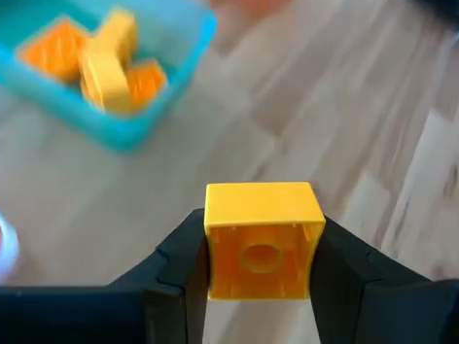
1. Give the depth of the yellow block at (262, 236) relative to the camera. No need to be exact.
3 inches
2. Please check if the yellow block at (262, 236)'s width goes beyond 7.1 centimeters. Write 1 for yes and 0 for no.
0
